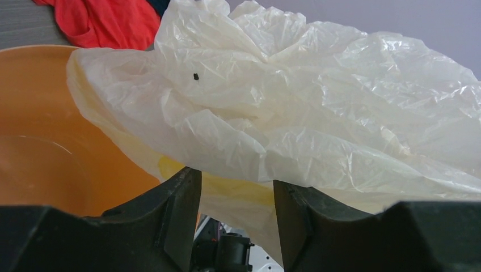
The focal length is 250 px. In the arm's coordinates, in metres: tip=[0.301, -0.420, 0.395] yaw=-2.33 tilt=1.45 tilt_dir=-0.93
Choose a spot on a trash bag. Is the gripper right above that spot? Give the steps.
Trash bag: pixel (266, 97)
Going straight down, the gripper lands at: (236, 166)
Gap right in the image ≈ -0.016 m, ignoring height (the point only appears right of the landing spot because of the viewpoint)
Gap up in the image ≈ 0.027 m
Image right, in the arm's axes = (cos(yaw), sin(yaw)) = (cos(-2.33), sin(-2.33)) = (-0.688, -0.725)
Image up, in the arm's axes = (-sin(yaw), cos(yaw)) = (0.725, -0.688)
Move = gap right × image right + gap up × image up = -0.016 × (-0.688, -0.725) + 0.027 × (0.725, -0.688) = (0.031, -0.007) m
Target = tip + move = (0.301, -0.420) + (0.031, -0.007) = (0.332, -0.427) m
Distance to move = √(0.031² + (-0.007)²) = 0.032 m
Lined up (within 0.02 m)? 0.032 ≥ 0.02, so no
